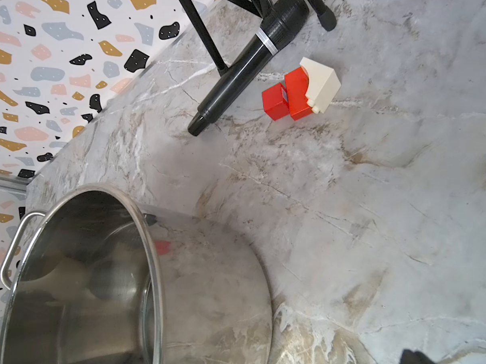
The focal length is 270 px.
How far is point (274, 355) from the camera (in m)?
0.31
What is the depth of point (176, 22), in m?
0.54
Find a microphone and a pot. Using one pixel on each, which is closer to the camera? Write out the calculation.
Microphone: at (284, 20), depth ≈ 34.9 cm
Pot: at (140, 296), depth ≈ 38.7 cm
Compare the depths: 34.9 < 38.7
Closer to the camera: microphone
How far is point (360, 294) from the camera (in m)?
0.28
